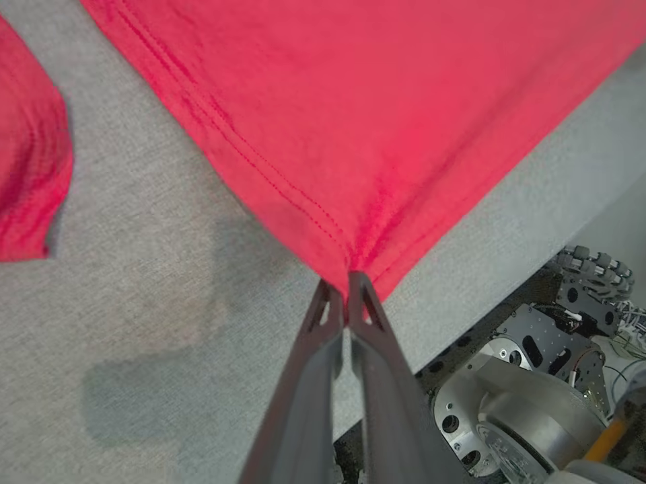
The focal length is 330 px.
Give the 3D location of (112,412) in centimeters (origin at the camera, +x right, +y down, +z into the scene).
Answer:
(-9.9, 8.1, 16.5)

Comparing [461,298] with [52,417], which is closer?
[52,417]

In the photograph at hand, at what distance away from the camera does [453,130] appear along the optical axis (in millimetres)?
197

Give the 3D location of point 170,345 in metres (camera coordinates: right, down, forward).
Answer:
(-0.073, 0.050, 0.168)

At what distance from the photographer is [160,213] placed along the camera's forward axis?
16.2 cm

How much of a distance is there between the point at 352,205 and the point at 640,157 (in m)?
0.291

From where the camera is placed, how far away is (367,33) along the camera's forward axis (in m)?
0.180

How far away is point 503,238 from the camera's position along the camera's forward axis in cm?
22.6

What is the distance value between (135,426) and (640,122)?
434 mm

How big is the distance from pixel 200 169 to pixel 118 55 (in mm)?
63

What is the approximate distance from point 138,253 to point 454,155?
0.179m

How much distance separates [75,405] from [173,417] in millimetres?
43

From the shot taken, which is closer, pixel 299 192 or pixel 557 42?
pixel 299 192

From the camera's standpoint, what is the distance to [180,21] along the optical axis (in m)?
0.158

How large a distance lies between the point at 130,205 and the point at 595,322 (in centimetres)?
64.5

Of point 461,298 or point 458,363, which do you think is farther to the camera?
point 458,363

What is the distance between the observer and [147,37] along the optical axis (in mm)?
155

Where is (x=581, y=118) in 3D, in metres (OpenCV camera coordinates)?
(0.203, -0.097, 0.239)

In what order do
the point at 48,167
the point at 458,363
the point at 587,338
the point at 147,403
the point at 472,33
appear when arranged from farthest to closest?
the point at 587,338 → the point at 458,363 → the point at 472,33 → the point at 147,403 → the point at 48,167

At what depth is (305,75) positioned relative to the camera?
0.574 ft

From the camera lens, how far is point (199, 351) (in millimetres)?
172

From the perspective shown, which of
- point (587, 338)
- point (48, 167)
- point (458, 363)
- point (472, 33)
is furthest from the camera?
point (587, 338)

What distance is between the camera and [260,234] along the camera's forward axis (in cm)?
17.5
